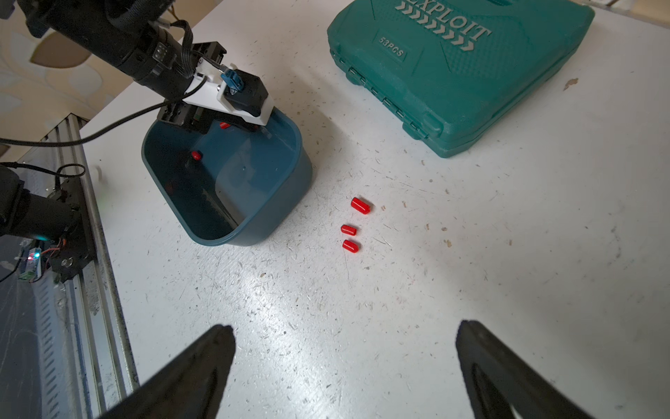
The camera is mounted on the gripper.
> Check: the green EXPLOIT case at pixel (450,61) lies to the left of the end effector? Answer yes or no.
no
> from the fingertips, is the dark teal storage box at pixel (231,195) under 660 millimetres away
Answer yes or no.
yes
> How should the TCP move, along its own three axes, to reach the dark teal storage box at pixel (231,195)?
Shift 15.9 centimetres left, 5.1 centimetres down and 24.5 centimetres forward.
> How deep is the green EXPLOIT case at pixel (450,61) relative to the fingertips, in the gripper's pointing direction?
I'd say 22.6 centimetres.
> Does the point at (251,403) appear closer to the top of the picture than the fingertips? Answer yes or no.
No.
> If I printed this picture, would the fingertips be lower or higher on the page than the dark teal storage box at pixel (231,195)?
The fingertips are lower in the picture.
